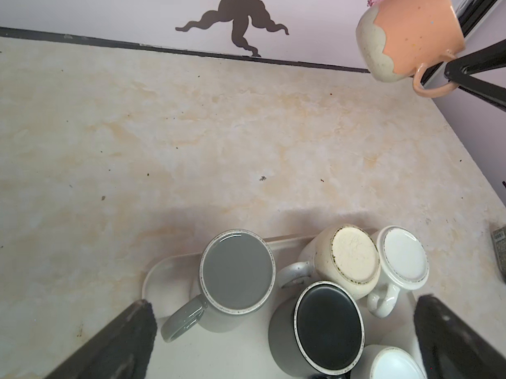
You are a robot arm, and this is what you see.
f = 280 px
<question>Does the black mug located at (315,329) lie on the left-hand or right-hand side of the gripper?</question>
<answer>Right.</answer>
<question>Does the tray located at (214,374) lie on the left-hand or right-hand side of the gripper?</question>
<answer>Left.</answer>
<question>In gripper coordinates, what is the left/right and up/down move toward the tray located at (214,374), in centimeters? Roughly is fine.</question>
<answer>8 centimeters to the left / 25 centimeters down.</answer>
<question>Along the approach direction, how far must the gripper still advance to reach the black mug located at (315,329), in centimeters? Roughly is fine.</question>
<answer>11 centimeters.</answer>
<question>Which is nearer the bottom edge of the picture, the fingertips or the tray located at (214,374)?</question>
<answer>The tray located at (214,374).</answer>
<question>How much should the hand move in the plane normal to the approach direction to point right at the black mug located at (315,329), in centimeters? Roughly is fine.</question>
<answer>4 centimeters to the right / 18 centimeters down.</answer>
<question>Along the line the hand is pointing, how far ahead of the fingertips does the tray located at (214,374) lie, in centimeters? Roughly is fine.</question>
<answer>11 centimeters.</answer>
